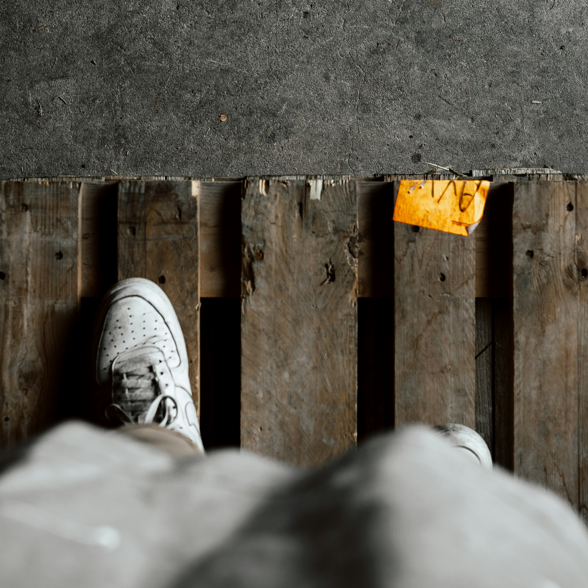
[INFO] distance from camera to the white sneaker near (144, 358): 1.008 metres
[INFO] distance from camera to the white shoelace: 0.995 metres
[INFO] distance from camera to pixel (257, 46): 1.423 metres
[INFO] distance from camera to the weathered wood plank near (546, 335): 0.980 metres
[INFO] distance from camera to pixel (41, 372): 0.998 metres
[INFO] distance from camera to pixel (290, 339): 0.973 metres
